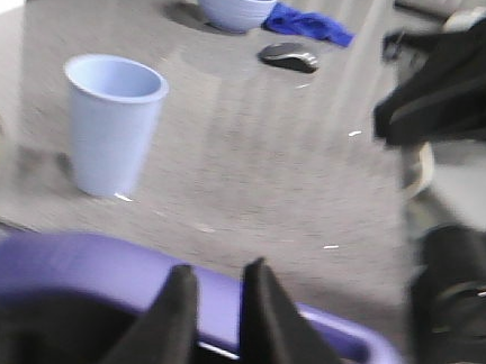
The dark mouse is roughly 45 millimeters across.
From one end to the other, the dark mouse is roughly 91 millimeters.
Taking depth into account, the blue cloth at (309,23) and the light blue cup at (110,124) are 748 millimeters apart.
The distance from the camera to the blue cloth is 1119 millimeters.
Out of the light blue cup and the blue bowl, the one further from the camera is the blue bowl.
